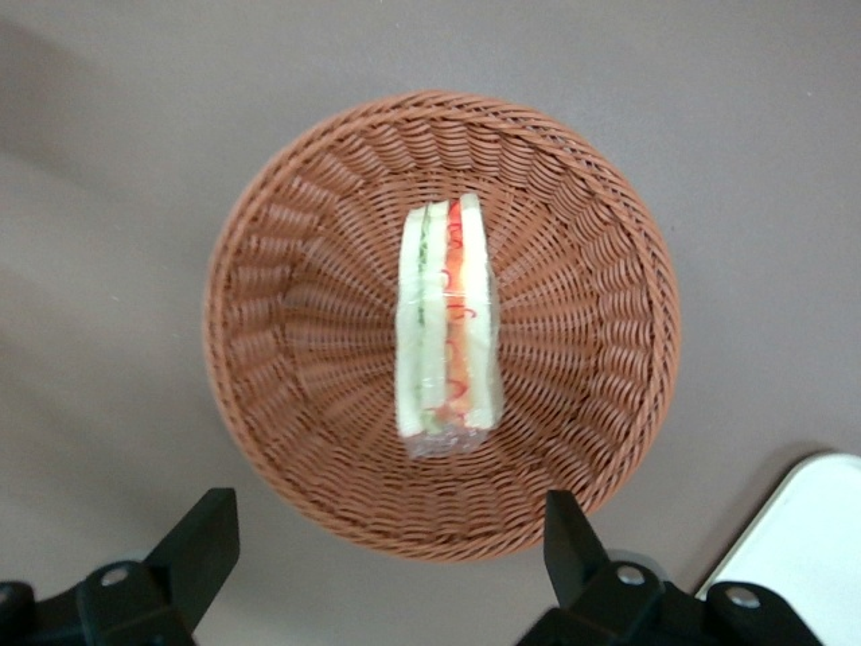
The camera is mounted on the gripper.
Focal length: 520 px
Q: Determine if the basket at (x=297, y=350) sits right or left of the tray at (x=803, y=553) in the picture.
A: left
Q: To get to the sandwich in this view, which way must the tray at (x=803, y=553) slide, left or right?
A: left
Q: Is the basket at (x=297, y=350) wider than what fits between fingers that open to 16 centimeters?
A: yes
